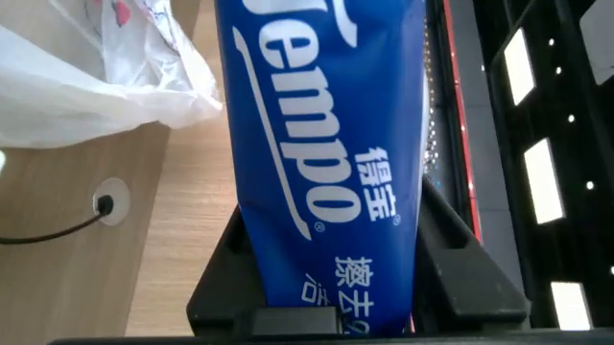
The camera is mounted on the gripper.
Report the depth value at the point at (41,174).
Approximately 28.5 centimetres.
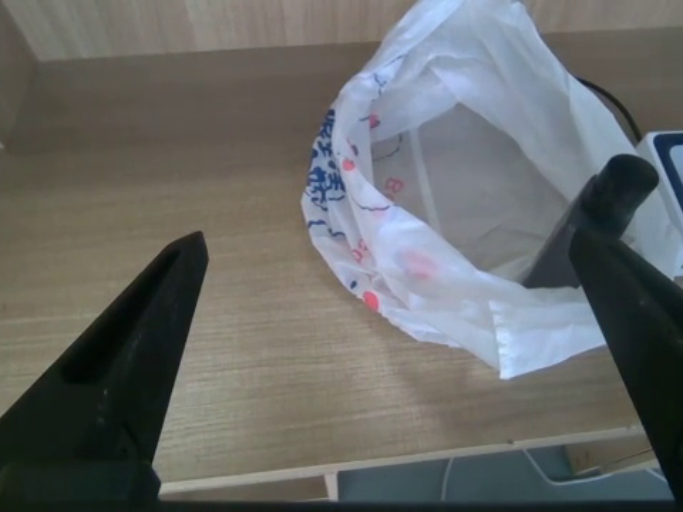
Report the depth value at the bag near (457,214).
Approximately 41.3 centimetres.
